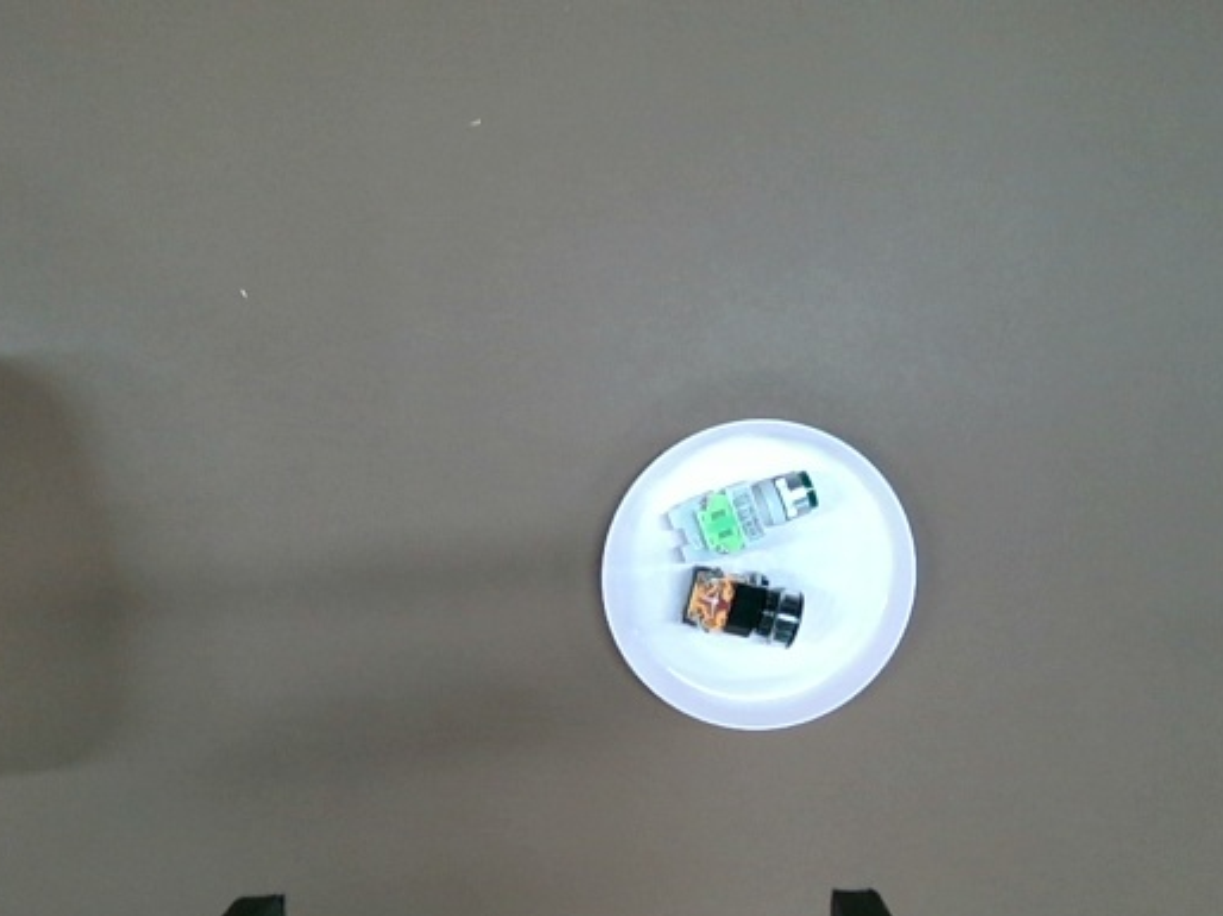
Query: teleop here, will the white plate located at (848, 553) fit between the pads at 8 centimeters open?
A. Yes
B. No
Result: B
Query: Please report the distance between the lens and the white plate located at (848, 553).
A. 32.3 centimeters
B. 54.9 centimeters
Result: B
